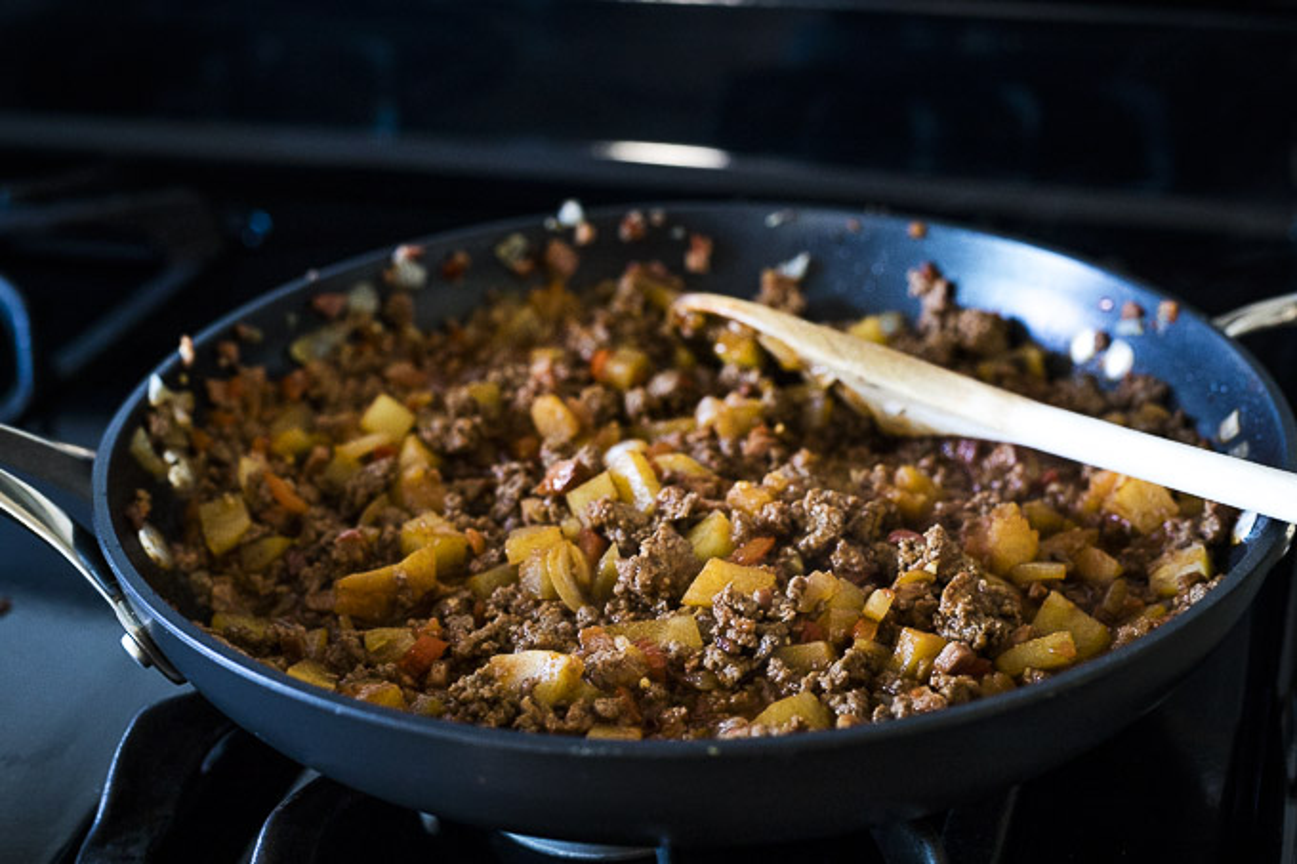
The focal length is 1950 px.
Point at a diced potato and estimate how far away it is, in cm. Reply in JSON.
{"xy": [384, 586], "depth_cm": 44.6}
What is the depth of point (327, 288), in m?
0.529
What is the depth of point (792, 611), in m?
0.420
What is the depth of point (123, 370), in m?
0.596
